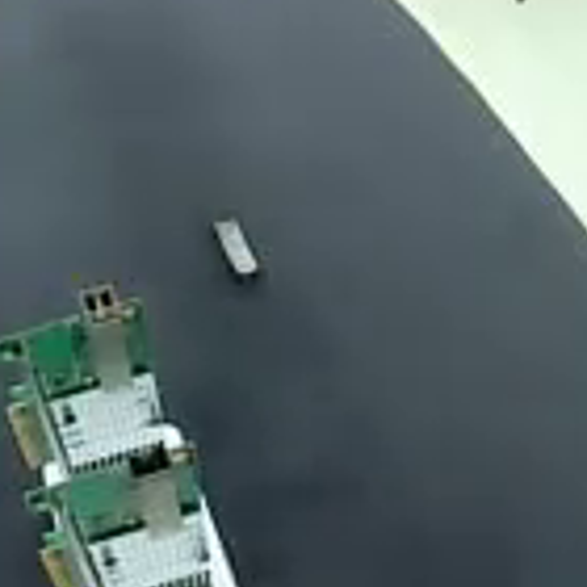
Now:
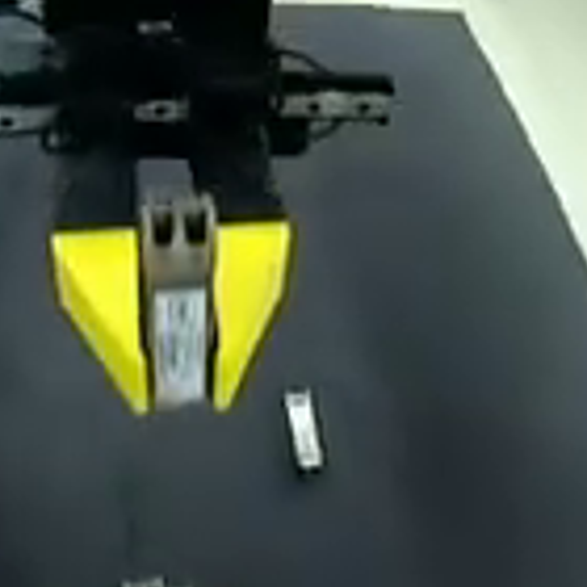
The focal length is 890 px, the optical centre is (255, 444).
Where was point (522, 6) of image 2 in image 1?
out of view
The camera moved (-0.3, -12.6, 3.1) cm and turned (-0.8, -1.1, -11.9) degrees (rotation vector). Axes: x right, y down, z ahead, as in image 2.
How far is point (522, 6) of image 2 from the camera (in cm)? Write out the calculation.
In image 1: out of view, so can't triangulate
Estimated depth ≈ 228.3 cm
